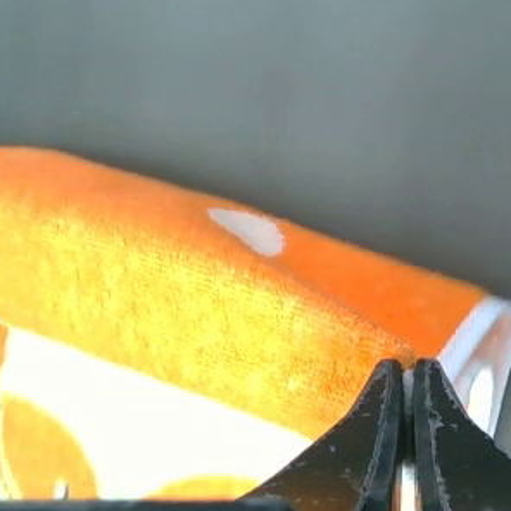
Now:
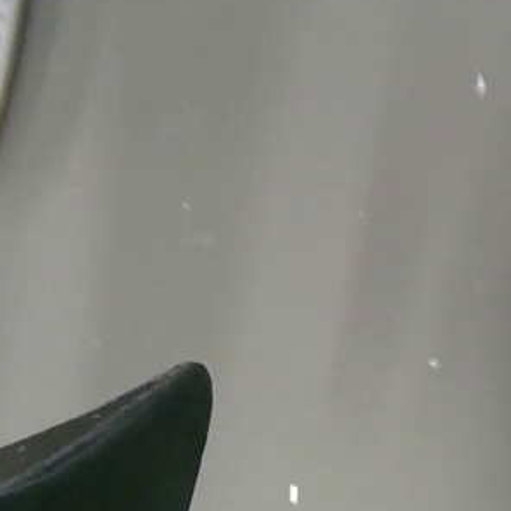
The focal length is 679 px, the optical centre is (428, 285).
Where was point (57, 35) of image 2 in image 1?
out of view
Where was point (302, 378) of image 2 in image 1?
out of view
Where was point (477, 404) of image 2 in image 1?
out of view
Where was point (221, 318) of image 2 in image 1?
out of view
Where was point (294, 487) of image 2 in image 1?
out of view
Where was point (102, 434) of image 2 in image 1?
on the gripper
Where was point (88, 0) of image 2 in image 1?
out of view
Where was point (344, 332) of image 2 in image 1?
out of view
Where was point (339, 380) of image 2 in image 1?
out of view
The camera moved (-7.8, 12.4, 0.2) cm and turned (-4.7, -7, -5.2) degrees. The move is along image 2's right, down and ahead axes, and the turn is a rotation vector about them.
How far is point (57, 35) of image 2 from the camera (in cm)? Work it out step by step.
Same point in image 1: out of view, so can't triangulate
Depth by eye ≈ 36.8 cm
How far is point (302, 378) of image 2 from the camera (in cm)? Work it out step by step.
Same point in image 1: out of view, so can't triangulate
Depth by eye ≈ 28.8 cm
